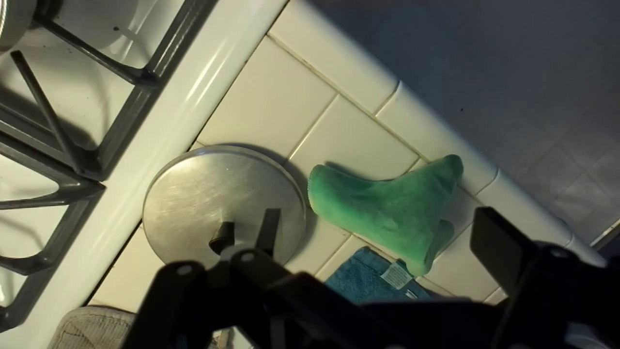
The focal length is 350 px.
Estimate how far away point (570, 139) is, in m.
1.581
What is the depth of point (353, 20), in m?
1.257
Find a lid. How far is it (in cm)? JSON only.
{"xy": [218, 185], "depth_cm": 33.2}
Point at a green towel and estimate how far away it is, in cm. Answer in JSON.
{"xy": [388, 210], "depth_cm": 30.5}
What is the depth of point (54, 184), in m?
0.343
